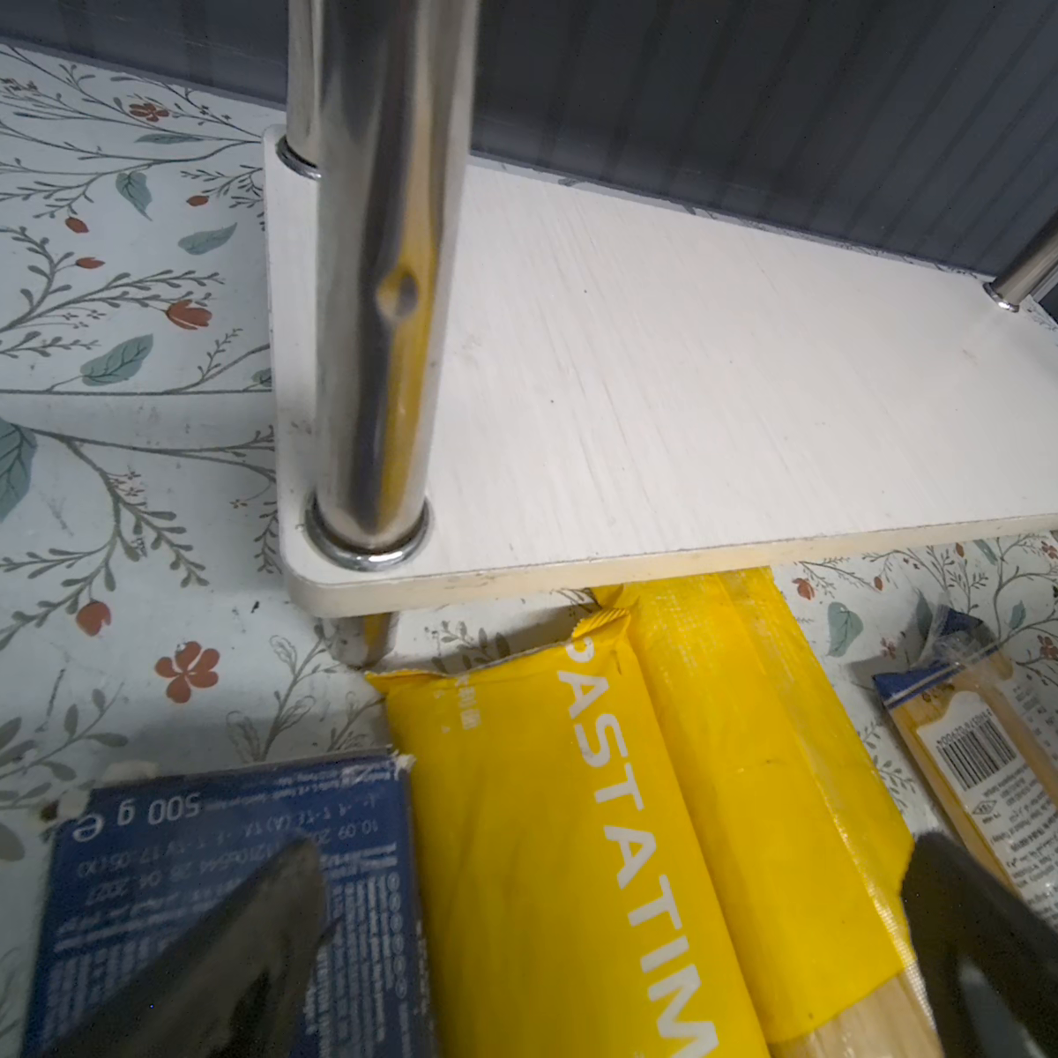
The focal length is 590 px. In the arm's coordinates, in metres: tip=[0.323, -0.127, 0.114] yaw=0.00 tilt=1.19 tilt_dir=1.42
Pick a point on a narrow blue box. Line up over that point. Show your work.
Narrow blue box: pixel (164, 843)
Spot straight below the gripper: (511, 932)
Gap right in the picture ≈ -0.079 m
Gap up in the picture ≈ 0.010 m
Picture right, in the arm's axes = (cos(yaw), sin(yaw)) = (cos(0.00), sin(0.00)) = (1.000, 0.000)
Picture up, in the arm's axes = (-sin(yaw), cos(yaw)) = (0.000, 1.000)
Move = gap right · picture right + gap up · picture up = -0.079 · (1.000, 0.000) + 0.010 · (0.000, 1.000) = (-0.079, 0.010) m
New position = tip + move = (0.323, -0.127) + (-0.079, 0.010) = (0.244, -0.117) m
Length of the move = √((-0.079)² + 0.010²) = 0.080 m
Lined up already (within 0.02 m)? 0.080 ≥ 0.02, so no
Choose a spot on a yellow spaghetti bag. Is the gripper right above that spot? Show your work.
Yellow spaghetti bag: pixel (804, 839)
Spot straight below the gripper: (511, 932)
Gap right in the picture ≈ 0.094 m
Gap up in the picture ≈ 0.027 m
Picture right, in the arm's axes = (cos(yaw), sin(yaw)) = (cos(0.00), sin(0.00)) = (1.000, 0.000)
Picture up, in the arm's axes = (-sin(yaw), cos(yaw)) = (0.000, 1.000)
Move = gap right · picture right + gap up · picture up = 0.094 · (1.000, 0.000) + 0.027 · (0.000, 1.000) = (0.094, 0.027) m
New position = tip + move = (0.323, -0.127) + (0.094, 0.027) = (0.417, -0.100) m
Length of the move = √(0.094² + 0.027²) = 0.098 m
Lined up (within 0.02 m)? 0.098 ≥ 0.02, so no
